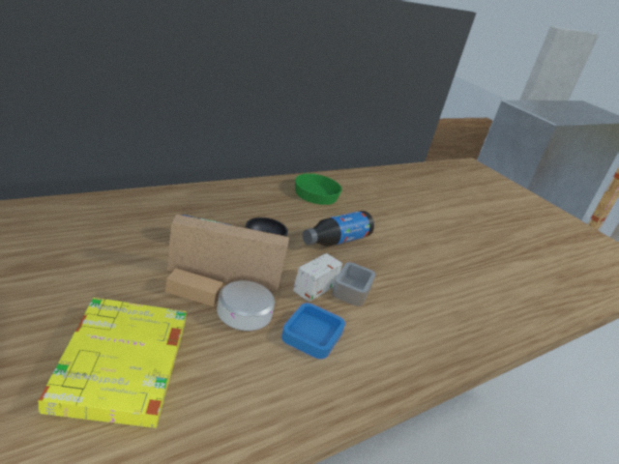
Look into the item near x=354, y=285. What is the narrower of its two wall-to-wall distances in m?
0.044
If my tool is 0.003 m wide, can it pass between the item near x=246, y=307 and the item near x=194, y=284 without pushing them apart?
Yes.
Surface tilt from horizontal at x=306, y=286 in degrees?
90
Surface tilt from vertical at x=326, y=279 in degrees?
0
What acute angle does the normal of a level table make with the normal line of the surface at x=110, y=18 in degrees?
90
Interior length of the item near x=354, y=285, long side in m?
0.063
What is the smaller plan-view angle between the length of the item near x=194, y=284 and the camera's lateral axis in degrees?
12
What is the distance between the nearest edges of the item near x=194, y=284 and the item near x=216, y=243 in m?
0.024
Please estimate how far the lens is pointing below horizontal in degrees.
30
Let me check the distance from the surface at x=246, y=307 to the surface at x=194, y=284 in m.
0.095
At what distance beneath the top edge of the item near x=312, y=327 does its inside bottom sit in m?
0.012
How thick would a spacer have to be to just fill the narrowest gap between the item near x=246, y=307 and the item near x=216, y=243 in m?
0.028
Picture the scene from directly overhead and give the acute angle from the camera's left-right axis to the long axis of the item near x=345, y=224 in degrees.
39
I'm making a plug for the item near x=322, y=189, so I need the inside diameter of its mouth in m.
0.105
